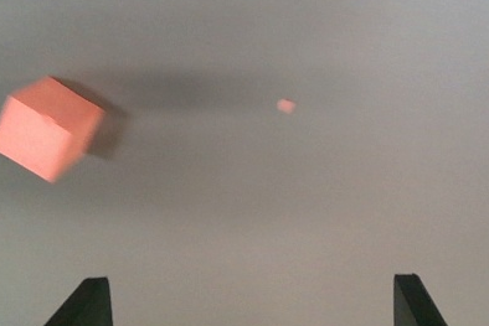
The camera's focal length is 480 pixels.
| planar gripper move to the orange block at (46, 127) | left: 0.20 metres, then up: 0.01 metres |
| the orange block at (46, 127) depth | 0.43 metres |
